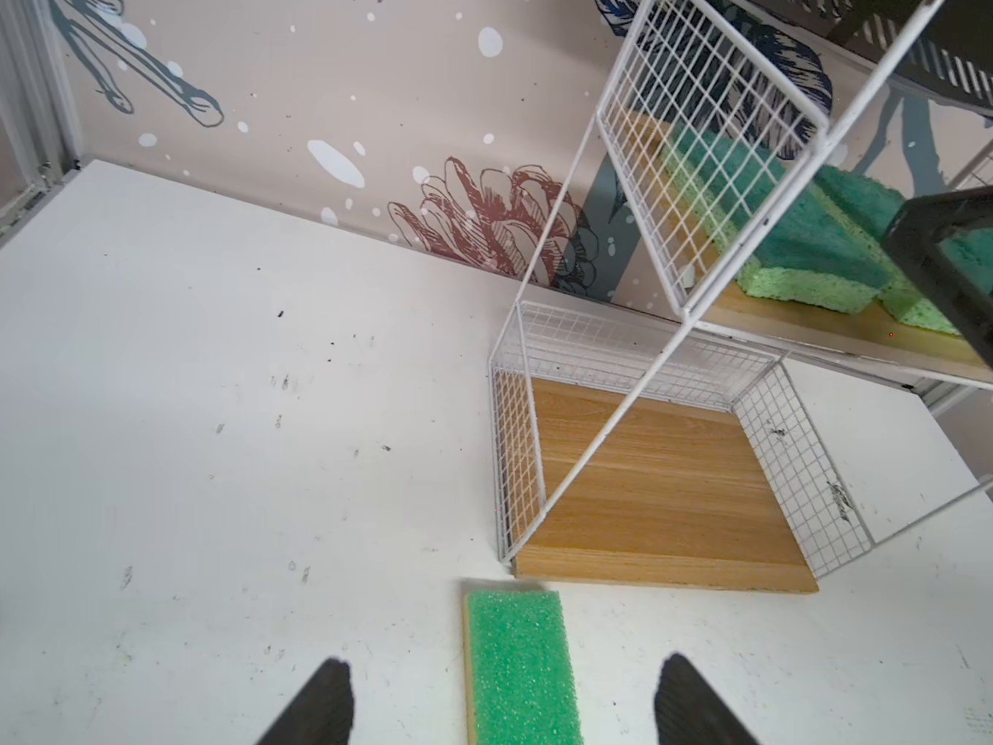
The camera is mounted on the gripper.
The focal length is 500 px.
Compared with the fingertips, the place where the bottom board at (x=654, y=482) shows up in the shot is higher.
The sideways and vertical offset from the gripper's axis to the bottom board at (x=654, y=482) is 14.5 cm to the right and 18.6 cm down.
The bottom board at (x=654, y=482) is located 39.1 cm from the end effector's fingertips.
